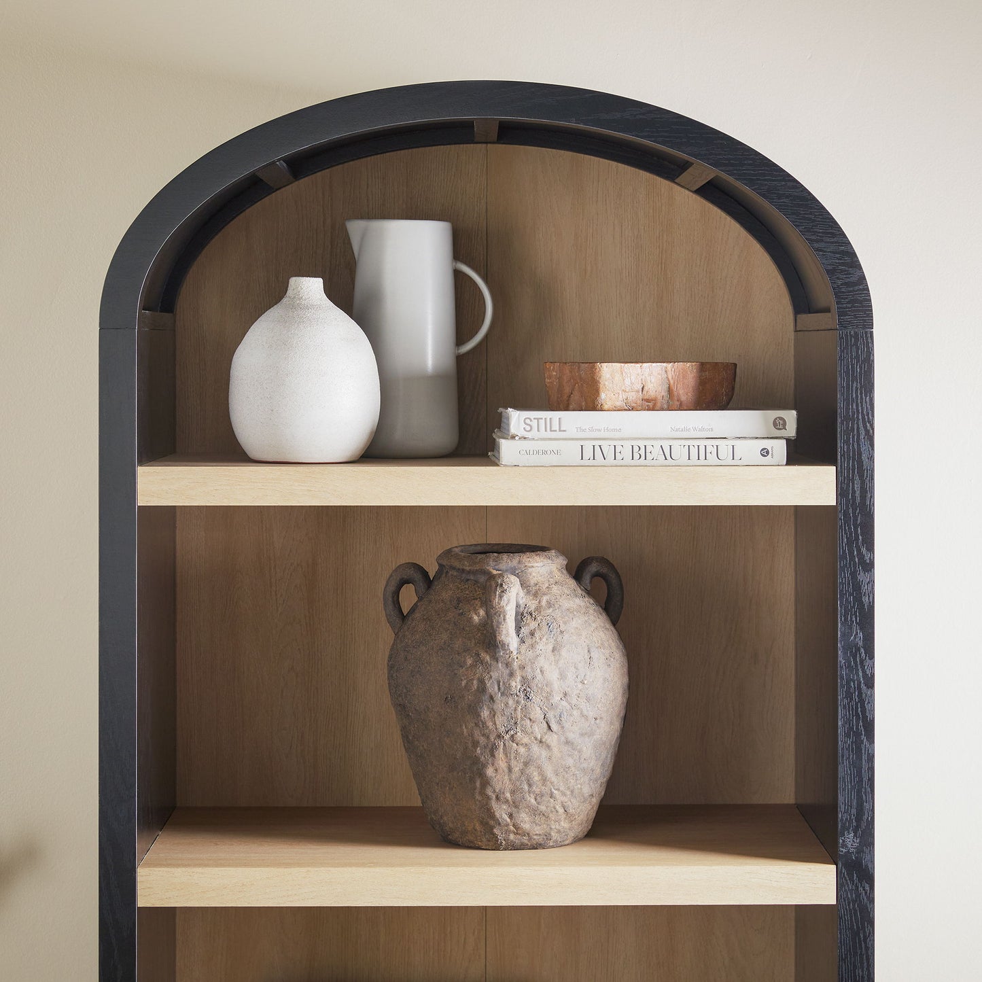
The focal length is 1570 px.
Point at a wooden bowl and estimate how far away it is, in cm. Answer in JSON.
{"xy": [639, 385], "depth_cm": 153.6}
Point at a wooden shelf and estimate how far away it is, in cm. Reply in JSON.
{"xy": [476, 874], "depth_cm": 149.6}
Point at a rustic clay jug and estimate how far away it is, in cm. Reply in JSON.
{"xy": [507, 692], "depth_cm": 149.6}
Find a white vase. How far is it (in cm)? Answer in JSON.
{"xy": [304, 382], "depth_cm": 149.9}
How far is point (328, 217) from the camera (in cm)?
173.1
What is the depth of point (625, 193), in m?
1.742
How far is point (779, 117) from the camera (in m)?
1.748
